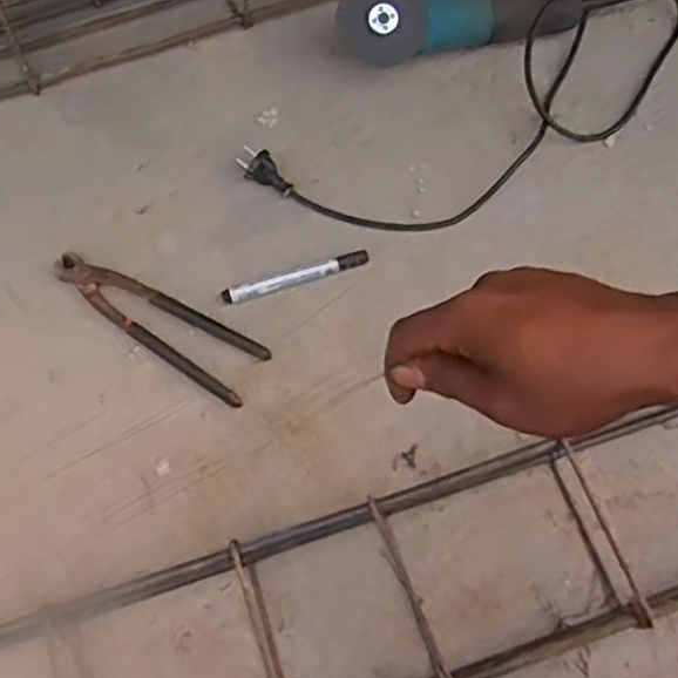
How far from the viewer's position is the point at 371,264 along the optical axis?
0.74 meters

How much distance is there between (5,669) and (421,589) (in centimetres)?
33.5

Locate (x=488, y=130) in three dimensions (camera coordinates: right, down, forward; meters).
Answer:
(0.158, -0.222, 0.811)

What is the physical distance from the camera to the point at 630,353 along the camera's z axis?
361 mm

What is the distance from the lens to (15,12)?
0.80 m

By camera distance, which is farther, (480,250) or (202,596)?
(480,250)

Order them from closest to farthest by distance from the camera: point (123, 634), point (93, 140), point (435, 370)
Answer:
1. point (435, 370)
2. point (123, 634)
3. point (93, 140)

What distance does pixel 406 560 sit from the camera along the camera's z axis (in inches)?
26.29

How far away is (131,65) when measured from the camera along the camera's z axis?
0.84 meters

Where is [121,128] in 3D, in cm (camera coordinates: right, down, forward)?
(-24.0, -23.2, 81.2)

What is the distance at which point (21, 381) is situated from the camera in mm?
698

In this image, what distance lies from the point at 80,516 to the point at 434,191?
1.475 feet

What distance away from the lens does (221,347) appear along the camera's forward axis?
716 millimetres

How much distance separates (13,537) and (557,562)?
45.0 cm

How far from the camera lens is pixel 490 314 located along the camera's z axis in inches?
15.39

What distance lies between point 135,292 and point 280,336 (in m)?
0.15

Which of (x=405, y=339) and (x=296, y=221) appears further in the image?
(x=296, y=221)

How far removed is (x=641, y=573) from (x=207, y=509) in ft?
1.16

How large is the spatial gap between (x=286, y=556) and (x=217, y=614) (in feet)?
0.23

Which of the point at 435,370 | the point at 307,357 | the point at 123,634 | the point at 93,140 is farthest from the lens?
the point at 93,140

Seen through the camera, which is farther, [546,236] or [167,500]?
[546,236]

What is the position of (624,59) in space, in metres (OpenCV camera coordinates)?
(0.311, -0.307, 0.838)

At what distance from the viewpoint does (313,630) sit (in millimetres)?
653
